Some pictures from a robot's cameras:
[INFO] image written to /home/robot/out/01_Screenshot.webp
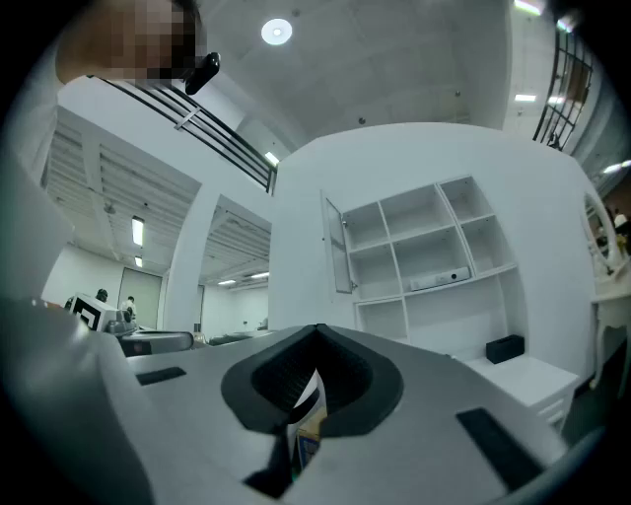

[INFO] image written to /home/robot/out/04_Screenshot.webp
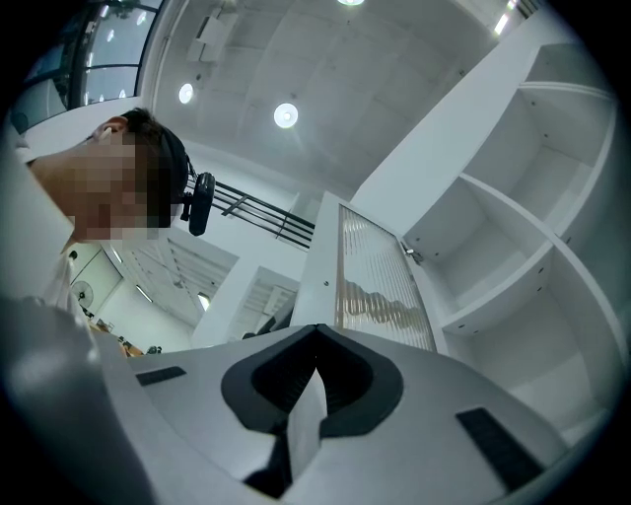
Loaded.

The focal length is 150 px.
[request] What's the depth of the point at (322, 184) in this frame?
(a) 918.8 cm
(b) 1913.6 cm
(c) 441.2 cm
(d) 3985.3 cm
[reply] c
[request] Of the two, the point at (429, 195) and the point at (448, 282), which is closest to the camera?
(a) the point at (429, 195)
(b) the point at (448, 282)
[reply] b
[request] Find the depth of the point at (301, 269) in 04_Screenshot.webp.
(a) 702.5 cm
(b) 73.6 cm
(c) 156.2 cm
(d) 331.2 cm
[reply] c
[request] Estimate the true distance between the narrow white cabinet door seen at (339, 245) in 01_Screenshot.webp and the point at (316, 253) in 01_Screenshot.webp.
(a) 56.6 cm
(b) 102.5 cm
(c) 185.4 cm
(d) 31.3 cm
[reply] a
